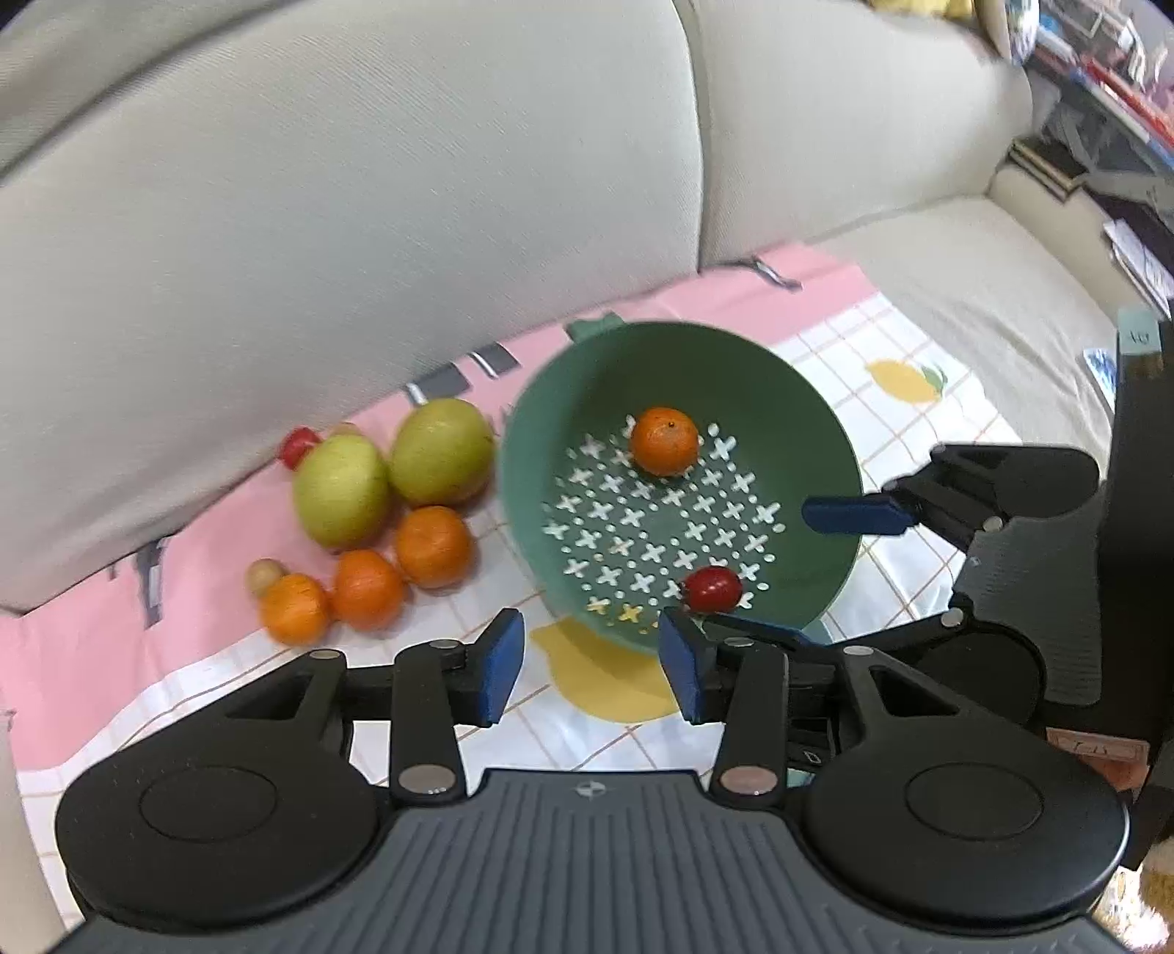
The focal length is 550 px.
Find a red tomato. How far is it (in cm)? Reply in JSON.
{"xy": [711, 588], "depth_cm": 30.2}
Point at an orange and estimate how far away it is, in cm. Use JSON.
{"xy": [368, 594], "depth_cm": 28.2}
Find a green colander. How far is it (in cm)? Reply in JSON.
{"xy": [609, 538], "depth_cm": 34.0}
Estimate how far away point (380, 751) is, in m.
0.267
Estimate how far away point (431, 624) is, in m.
0.307
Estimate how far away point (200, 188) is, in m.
0.222
